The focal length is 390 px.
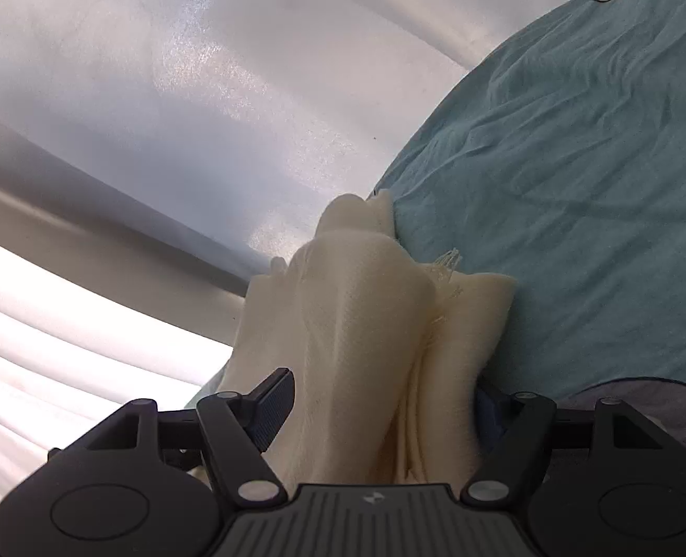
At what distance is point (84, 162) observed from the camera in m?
0.34

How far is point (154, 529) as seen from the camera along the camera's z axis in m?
0.04

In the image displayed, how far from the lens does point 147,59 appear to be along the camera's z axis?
0.28 meters

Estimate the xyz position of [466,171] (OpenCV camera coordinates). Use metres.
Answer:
(0.068, -0.060, 0.203)

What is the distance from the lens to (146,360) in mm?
594

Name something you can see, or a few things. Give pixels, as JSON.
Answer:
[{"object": "garment", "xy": [363, 309]}]

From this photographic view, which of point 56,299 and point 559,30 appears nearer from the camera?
point 559,30

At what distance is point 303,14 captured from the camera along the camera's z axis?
269 mm

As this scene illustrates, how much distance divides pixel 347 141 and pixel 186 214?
0.647ft

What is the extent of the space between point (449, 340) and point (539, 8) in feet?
1.02

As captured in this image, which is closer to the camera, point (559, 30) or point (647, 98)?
point (647, 98)

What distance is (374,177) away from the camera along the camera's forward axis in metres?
0.40

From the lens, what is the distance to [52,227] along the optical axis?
0.38 metres

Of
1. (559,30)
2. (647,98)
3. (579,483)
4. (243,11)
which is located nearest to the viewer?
(579,483)

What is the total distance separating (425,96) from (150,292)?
401 mm

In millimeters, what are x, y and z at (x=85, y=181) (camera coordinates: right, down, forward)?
(-290, -109, 359)

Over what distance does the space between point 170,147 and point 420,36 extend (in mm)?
259

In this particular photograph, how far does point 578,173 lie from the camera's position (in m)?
0.14
